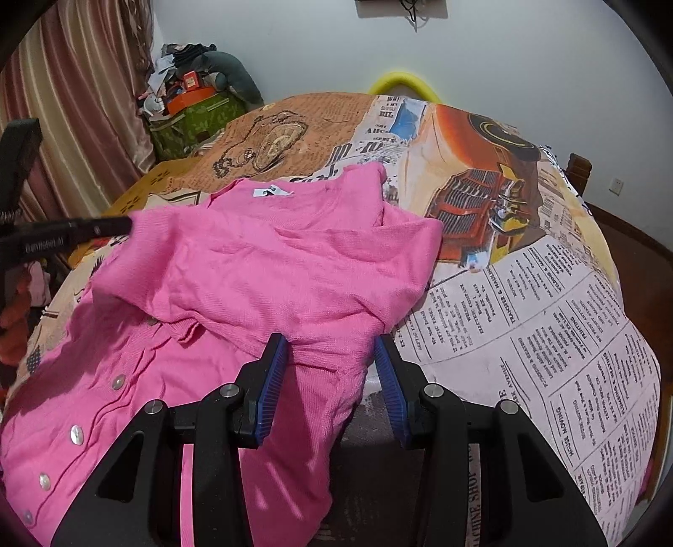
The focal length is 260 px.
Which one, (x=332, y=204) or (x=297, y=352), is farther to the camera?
(x=332, y=204)

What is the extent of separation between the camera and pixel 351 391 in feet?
0.36

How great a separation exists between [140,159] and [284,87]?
3.528 feet

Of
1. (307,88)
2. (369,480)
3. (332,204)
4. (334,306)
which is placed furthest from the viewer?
(307,88)

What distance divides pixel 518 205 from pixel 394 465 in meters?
0.28

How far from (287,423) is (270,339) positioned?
4.1cm

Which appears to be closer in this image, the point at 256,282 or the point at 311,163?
the point at 256,282

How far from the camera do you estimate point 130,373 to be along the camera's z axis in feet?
0.44

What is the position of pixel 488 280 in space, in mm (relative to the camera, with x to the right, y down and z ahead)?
(99, 1, 139)

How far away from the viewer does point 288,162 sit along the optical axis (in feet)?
1.26

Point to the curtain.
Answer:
[80, 105]

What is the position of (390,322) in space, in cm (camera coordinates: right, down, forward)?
(3.1, 2.2, 12.8)

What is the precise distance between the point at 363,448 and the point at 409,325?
2.76 inches

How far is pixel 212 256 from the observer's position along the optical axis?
171 mm

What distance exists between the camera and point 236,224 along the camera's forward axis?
0.612 feet

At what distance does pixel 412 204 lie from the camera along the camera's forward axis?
194 millimetres

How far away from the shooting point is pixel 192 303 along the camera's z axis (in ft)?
0.50

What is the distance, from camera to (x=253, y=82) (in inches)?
45.91
